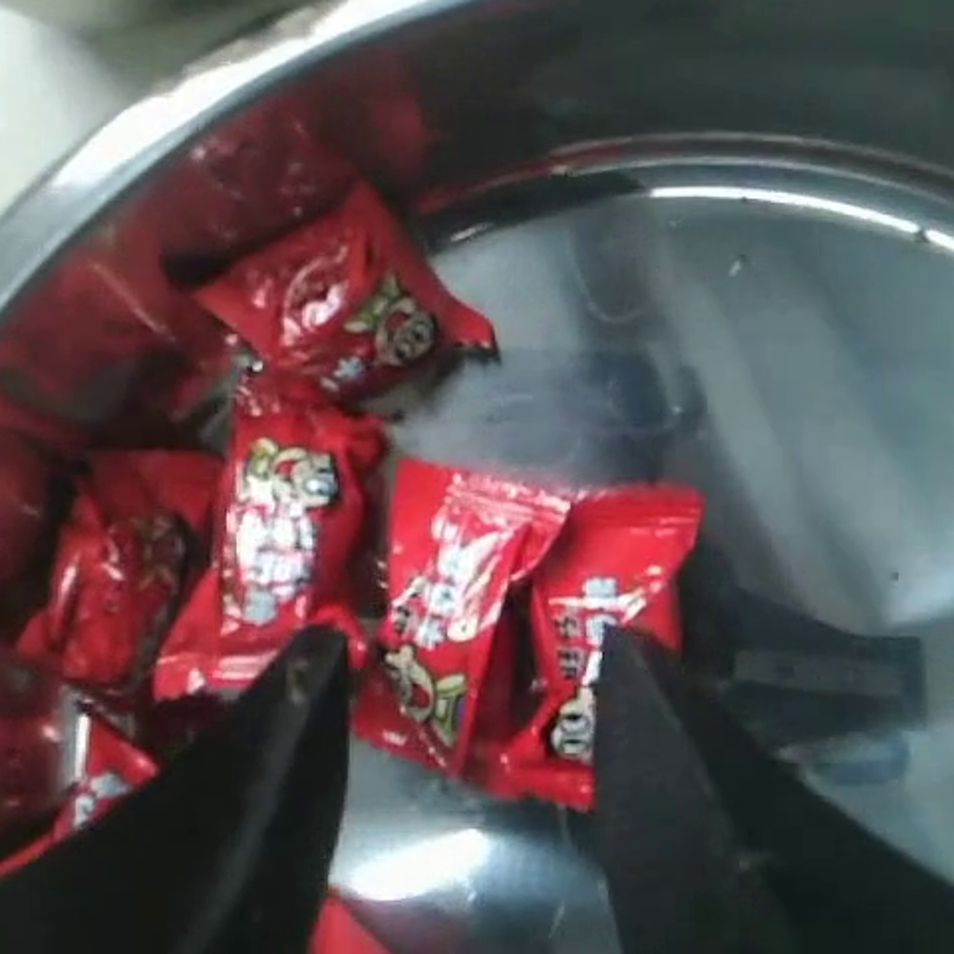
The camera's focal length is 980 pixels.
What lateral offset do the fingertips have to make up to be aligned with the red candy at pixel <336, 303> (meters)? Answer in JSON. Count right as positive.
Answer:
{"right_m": -0.019}
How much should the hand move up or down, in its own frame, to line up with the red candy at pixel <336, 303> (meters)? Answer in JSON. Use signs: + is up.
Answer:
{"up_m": 0.042}
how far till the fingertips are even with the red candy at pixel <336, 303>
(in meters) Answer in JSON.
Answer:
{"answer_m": 0.030}
